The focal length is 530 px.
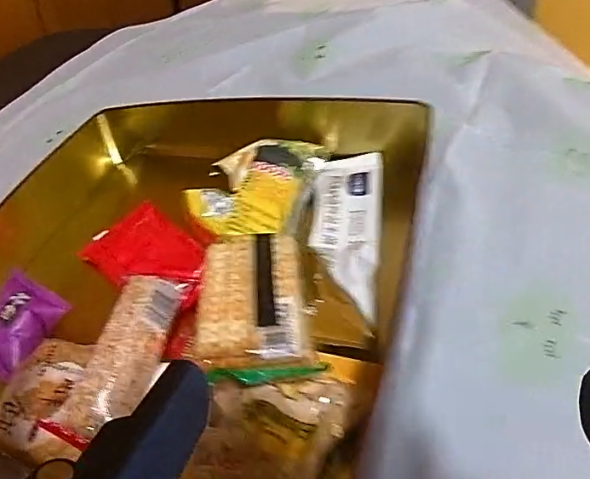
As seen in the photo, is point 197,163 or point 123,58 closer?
point 197,163

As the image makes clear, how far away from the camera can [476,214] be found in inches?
11.74

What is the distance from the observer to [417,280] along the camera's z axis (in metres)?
0.27

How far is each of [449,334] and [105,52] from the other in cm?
60.8

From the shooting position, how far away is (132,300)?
24.0 centimetres

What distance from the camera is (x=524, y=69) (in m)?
0.42

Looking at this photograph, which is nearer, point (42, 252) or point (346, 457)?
point (346, 457)

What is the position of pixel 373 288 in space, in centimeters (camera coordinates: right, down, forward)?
(3.8, 2.4, 25.4)

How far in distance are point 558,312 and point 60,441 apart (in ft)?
0.80

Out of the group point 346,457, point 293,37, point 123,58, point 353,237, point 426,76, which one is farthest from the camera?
point 123,58

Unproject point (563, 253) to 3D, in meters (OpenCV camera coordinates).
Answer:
(0.150, 0.009, 0.266)

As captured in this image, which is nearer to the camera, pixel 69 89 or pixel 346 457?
pixel 346 457

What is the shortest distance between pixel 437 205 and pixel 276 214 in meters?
0.10

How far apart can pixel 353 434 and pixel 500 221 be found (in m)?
0.16

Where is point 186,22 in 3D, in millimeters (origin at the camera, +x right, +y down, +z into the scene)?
(-162, -300, 682)

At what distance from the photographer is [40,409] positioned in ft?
0.71

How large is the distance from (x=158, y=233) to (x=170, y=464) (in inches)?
9.07

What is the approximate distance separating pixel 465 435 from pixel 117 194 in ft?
0.98

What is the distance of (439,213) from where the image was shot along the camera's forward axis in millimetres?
304

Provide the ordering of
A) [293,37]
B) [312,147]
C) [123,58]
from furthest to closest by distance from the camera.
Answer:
[123,58] → [293,37] → [312,147]

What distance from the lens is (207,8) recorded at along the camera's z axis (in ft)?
2.38

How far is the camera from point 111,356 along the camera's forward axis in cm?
21.4

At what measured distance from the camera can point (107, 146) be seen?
406 mm
